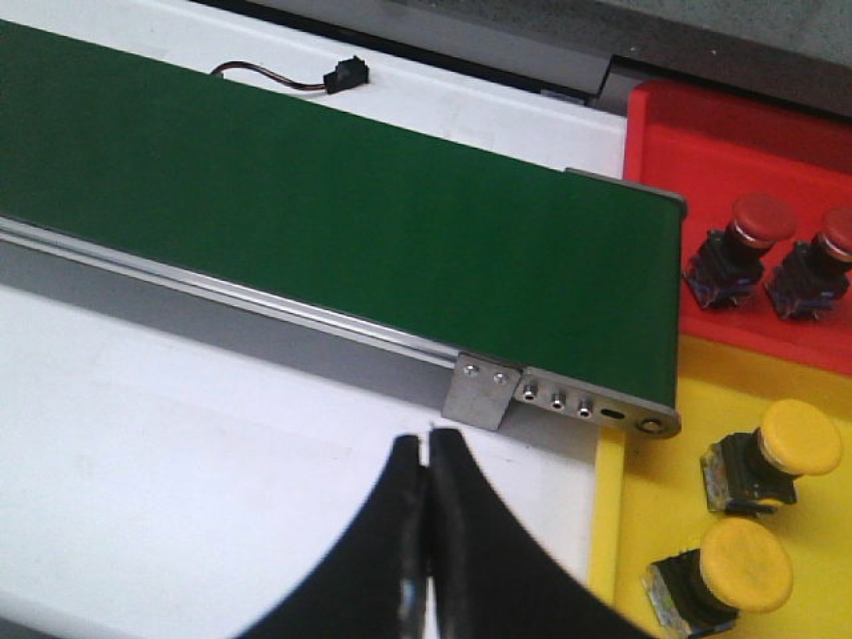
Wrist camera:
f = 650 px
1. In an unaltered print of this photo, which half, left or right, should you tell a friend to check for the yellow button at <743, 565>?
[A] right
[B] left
[A]
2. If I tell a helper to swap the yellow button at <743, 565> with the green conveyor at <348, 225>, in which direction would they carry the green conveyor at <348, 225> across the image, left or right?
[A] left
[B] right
[B]
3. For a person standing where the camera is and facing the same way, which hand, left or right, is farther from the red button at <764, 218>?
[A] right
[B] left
[B]
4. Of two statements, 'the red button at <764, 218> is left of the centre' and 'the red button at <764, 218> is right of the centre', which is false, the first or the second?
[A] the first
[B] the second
[A]
